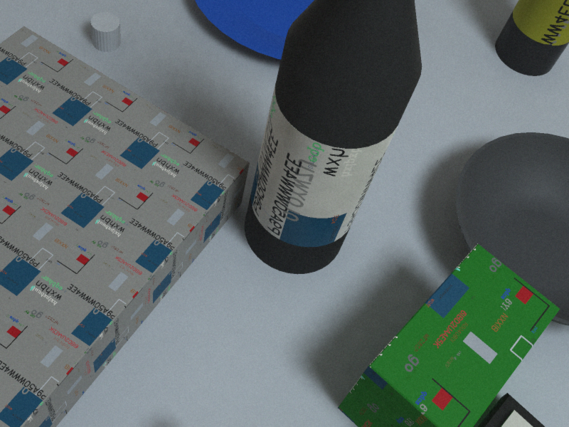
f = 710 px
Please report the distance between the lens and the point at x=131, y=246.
44.5 cm
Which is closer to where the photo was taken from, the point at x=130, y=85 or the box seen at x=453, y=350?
the box seen at x=453, y=350
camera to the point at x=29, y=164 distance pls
46.6 cm
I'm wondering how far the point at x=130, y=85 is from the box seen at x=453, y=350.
34.0 cm
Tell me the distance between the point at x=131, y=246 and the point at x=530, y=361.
29.5 cm
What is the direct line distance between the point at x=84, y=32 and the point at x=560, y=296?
44.8 cm
